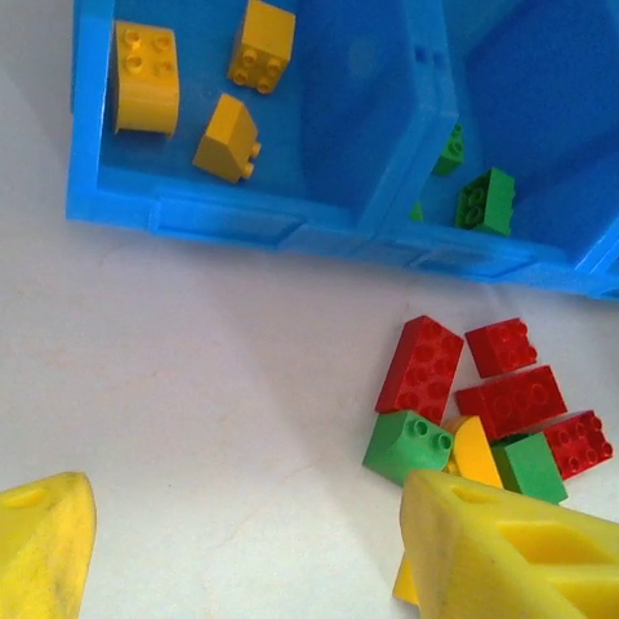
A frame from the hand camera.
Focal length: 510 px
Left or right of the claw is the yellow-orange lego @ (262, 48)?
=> Right.
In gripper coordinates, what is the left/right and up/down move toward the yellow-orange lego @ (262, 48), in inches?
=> Right 0.4 in / up 3.2 in.
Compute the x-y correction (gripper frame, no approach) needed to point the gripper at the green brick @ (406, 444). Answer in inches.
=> Right 3.3 in / down 4.2 in.
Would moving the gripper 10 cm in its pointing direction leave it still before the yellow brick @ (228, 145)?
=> Yes.
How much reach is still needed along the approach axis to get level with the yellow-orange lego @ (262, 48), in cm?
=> About 27.2 cm.
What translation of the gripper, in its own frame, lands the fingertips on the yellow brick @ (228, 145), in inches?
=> Left 0.3 in / up 1.3 in / forward 8.7 in.
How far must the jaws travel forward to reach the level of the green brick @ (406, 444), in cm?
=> About 13.9 cm.
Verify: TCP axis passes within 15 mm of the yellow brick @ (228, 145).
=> No.
